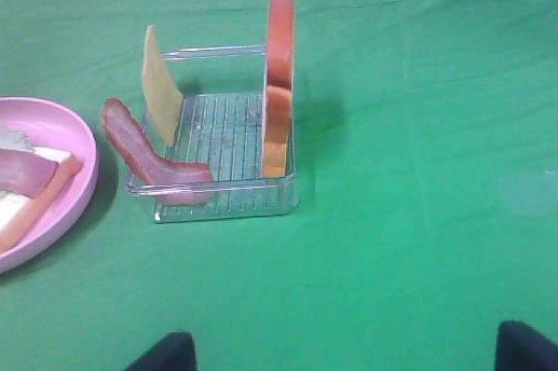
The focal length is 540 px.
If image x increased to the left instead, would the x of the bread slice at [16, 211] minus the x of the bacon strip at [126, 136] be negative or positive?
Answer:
Positive.
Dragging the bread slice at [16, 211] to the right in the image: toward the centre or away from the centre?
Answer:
Toward the centre.
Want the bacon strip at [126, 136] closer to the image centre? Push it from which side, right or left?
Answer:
Left.
